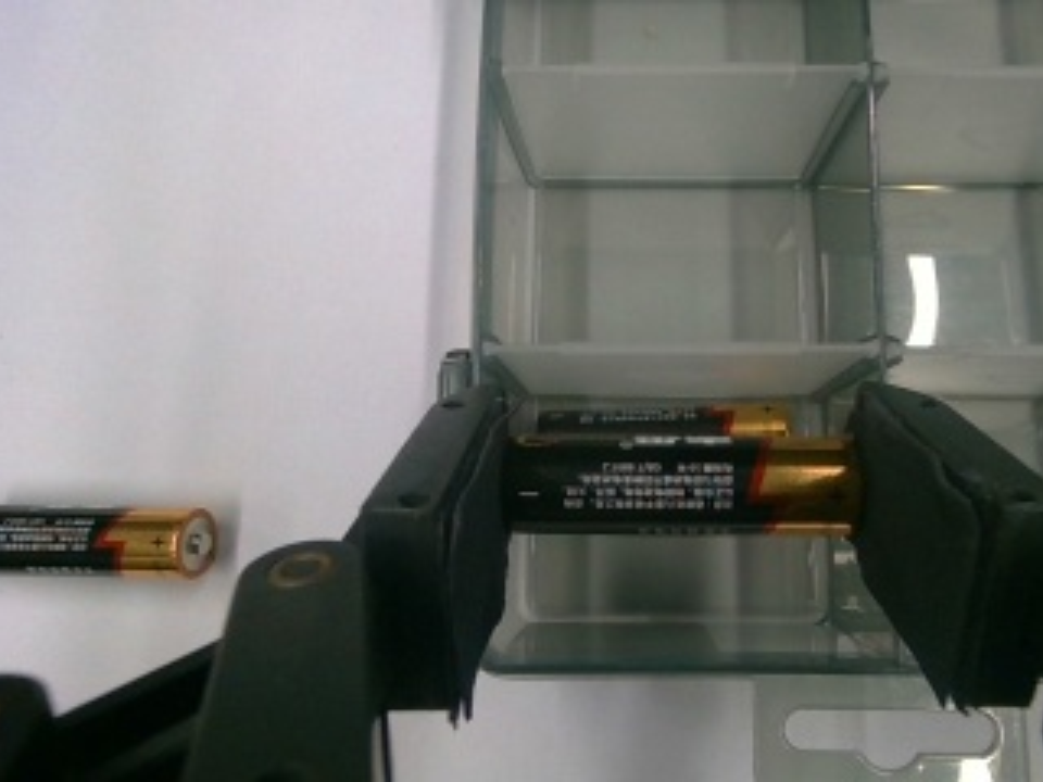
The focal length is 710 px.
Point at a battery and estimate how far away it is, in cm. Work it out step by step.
Pixel: (27, 539)
Edge pixels: (72, 570), (73, 508)
Span in the image = √((73 - 72)² + (570 - 508)²) = 62 px
Real span ≈ 1.2 cm
Distance from the camera = focal length × real span / span in the image = 710 × 1.2 / 62 = 13.7 cm
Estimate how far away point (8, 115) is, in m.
0.166
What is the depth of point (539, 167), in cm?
15.2
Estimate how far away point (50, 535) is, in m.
0.136
